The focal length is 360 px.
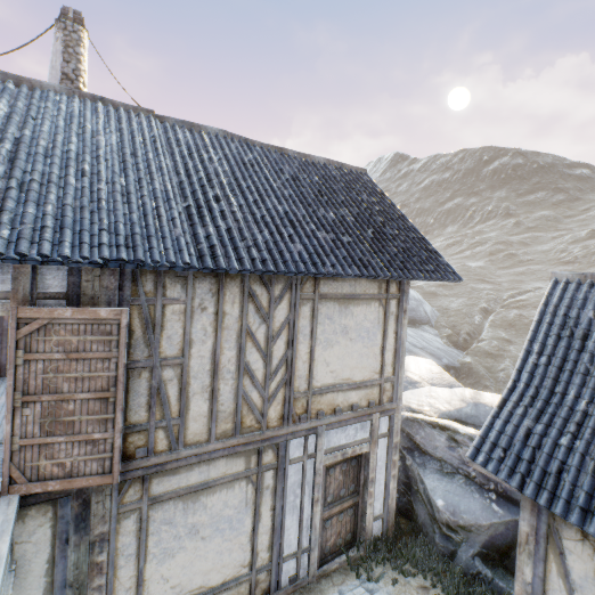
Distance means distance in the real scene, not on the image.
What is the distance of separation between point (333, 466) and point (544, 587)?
3.56 meters

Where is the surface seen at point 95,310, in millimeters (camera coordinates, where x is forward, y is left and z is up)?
(4612, 2454, -137)

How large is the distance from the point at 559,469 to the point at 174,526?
549 cm

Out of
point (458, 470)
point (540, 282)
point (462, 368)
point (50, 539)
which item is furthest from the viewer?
point (540, 282)

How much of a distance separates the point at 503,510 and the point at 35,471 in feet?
26.2

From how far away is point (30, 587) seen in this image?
194 inches

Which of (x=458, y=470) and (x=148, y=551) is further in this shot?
(x=458, y=470)

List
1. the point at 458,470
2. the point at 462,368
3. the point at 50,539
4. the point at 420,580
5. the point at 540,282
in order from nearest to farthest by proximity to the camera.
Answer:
1. the point at 50,539
2. the point at 420,580
3. the point at 458,470
4. the point at 462,368
5. the point at 540,282

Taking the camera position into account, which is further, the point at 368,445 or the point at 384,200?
the point at 384,200

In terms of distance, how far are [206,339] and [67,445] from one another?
6.78 ft

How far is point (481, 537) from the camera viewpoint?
7.43m

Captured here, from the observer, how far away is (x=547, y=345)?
605 centimetres

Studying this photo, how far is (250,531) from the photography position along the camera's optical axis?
21.4ft

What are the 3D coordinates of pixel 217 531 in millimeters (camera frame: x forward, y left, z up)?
(6196, 1258, -3704)

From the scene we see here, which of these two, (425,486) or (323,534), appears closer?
(323,534)

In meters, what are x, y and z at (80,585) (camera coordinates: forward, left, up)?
(5.20, 2.80, -3.71)

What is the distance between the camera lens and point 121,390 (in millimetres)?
4795

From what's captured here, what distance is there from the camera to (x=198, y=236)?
5298mm

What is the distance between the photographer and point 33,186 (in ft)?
15.3

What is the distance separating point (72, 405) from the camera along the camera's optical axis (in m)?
4.66

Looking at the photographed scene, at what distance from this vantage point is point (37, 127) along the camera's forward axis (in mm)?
5647

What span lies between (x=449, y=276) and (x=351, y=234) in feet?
7.72

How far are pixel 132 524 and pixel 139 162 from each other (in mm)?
5439
